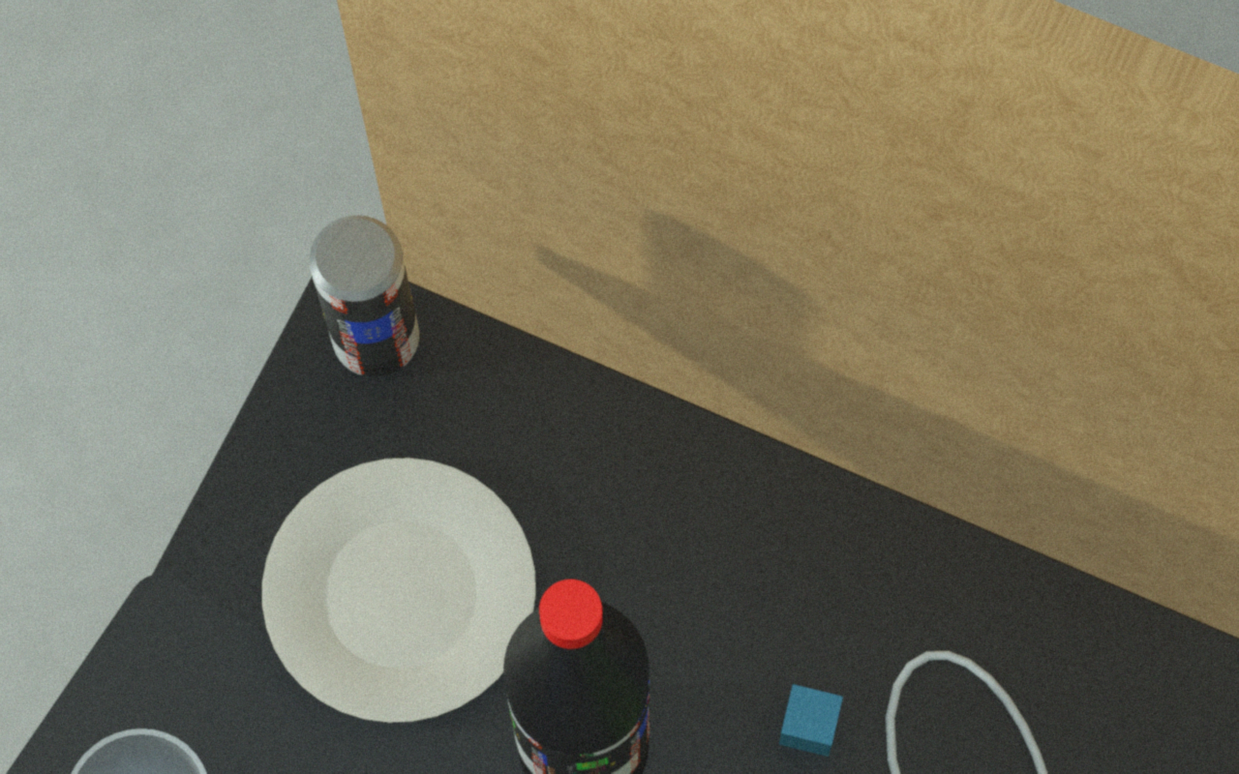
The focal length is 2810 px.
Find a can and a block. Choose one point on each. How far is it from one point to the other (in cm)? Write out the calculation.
Can: pixel (365, 295), depth ≈ 159.3 cm
Block: pixel (810, 720), depth ≈ 161.2 cm
Gap across the image ≈ 35.1 cm
Depth gap = 161.2 − 159.3 = 1.9 cm
Straight-line distance = √(gap across the image² + depth gap²) = √(35.1² + 1.9²) = 35.2 cm
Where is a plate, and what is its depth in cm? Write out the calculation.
Pixel: (397, 589)
Opposite edges: (338, 710), (454, 468)
Size in the image = √((454 − 338)² + (710 − 468)²) = 268 px
Physical size ≈ 16.0 cm
Distance from the camera = focal length × physical size ÷ size in the image = 2810 × 16.0 ÷ 268 = 167.8 cm
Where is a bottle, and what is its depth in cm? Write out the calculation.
Pixel: (578, 686)
Opposite edges: (503, 676), (649, 676)
Size in the image = 649 − 503 = 146 px
Physical size ≈ 7.5 cm
Distance from the camera = focal length × physical size ÷ size in the image = 2810 × 7.5 ÷ 146 = 144.3 cm
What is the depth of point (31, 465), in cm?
243.8
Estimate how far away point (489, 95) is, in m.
1.623
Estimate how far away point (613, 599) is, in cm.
166.8
